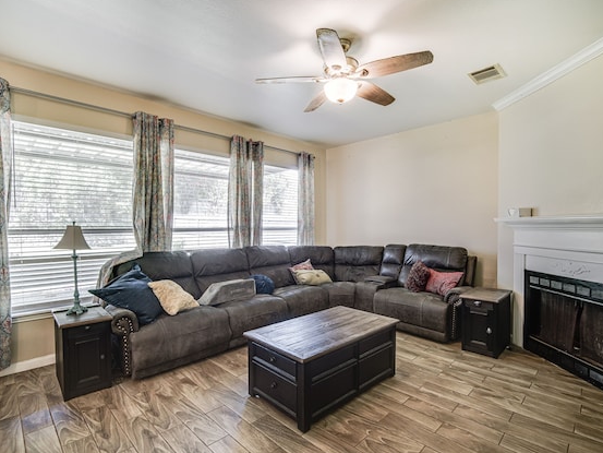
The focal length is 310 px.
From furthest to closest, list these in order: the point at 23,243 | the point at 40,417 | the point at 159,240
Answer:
1. the point at 159,240
2. the point at 23,243
3. the point at 40,417

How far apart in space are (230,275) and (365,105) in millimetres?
2742

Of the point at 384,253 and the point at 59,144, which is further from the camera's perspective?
the point at 384,253

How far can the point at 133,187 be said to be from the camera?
3.35 metres

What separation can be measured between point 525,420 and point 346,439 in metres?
1.26

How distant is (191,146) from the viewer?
3.97 meters

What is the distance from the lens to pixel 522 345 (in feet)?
10.8

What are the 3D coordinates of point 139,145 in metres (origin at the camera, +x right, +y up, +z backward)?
(-1.82, 0.90, -3.38)

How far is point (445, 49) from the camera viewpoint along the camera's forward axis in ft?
8.25

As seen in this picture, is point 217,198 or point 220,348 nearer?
point 220,348

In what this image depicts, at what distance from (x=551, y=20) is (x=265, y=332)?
120 inches

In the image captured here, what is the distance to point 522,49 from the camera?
252 centimetres

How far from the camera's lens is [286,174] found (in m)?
5.26

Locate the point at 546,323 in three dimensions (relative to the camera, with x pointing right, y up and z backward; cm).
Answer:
(245, -97, -313)

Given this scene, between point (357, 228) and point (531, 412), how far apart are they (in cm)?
364

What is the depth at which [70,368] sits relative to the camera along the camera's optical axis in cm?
235

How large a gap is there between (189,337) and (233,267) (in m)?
1.31

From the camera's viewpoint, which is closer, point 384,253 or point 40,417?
point 40,417

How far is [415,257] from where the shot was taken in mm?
4429

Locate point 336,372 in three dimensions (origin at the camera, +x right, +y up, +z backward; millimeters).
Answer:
(250, -1054, -2217)

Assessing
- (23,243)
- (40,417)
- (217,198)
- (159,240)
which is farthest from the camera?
(217,198)

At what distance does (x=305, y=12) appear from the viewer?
204 cm

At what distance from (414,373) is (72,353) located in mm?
2872
